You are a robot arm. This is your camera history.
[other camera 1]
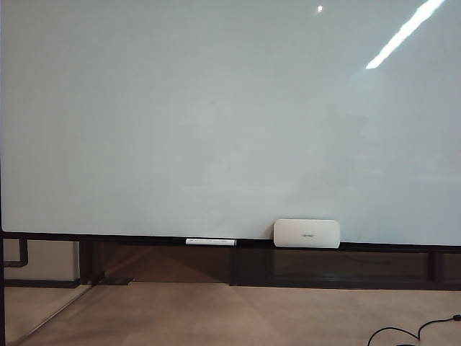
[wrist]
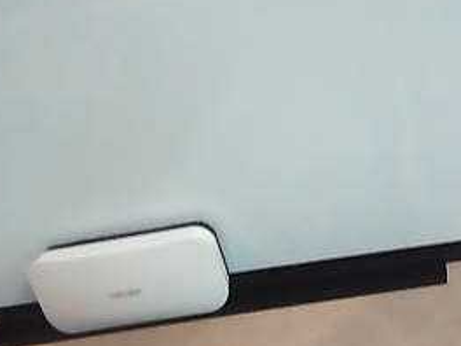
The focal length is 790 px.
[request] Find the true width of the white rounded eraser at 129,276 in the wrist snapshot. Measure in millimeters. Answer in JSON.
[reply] {"value_mm": 60}
